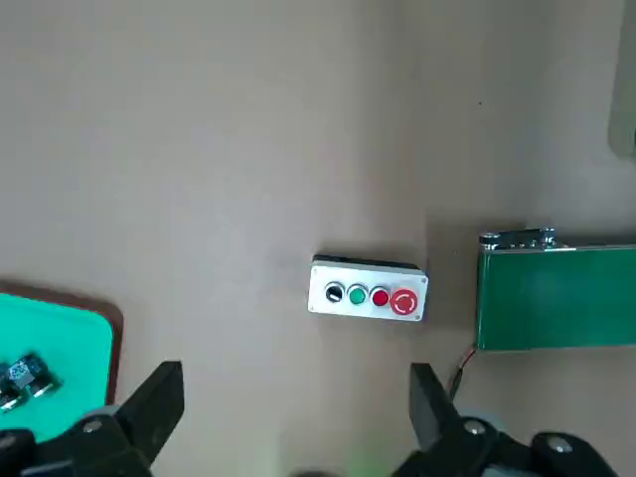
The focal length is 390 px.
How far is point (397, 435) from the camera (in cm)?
68.9
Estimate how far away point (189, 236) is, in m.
0.612
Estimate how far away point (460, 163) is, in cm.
58.9
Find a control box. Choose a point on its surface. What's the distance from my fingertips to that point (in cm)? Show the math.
Where the fingertips would meet: at (299, 369), depth ≈ 15.6 cm
Control box: at (368, 290), depth ≈ 55.7 cm
Forward = object depth − fingertip depth = 55.7 − 15.6 = 40.1 cm
Right of the fingertips ≈ 7.8 cm
Down from the fingertips ≈ 1.7 cm
Distance = √(forward² + right² + down²) = √(40.1² + 7.8² + 1.7²) = 40.9 cm
